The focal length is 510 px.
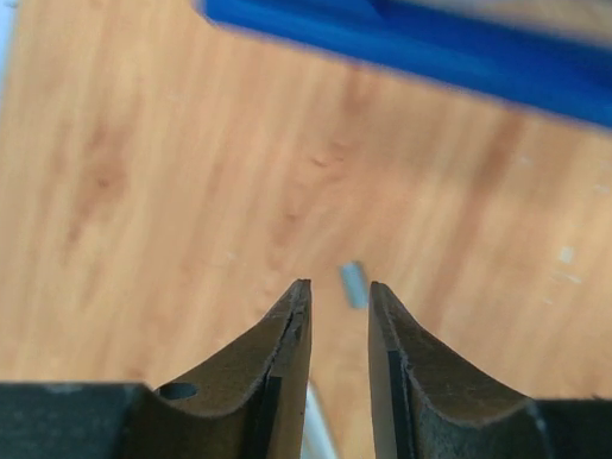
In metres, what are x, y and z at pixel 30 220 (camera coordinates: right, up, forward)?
(-0.249, 0.008, 0.483)

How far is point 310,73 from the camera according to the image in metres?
0.330

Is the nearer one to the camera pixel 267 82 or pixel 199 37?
pixel 267 82

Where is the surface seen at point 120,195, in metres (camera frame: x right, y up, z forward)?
(-0.147, 0.027, 0.422)

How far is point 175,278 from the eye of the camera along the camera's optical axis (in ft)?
1.310

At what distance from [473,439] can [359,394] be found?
0.299 metres

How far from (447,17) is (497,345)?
0.679 feet

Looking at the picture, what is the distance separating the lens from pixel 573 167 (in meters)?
0.257

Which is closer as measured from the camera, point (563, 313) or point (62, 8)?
point (563, 313)

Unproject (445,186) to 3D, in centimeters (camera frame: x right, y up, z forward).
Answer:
(8.1, 2.5, 29.2)

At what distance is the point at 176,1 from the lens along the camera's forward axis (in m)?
0.380

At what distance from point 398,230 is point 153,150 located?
0.205m

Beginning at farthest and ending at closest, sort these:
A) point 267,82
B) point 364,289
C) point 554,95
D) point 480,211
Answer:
point 267,82, point 364,289, point 480,211, point 554,95

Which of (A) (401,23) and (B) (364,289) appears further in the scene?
(B) (364,289)

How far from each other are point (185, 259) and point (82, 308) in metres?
0.128

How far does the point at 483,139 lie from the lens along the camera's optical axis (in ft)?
0.915

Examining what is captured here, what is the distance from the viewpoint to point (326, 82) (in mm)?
325

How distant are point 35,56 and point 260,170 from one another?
259mm

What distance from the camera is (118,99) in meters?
0.417

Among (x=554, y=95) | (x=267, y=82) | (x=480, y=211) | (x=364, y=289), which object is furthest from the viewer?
(x=267, y=82)

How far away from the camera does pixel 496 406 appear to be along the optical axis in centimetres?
6.5

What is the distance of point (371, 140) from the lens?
1.023 feet

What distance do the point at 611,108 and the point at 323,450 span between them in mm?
281
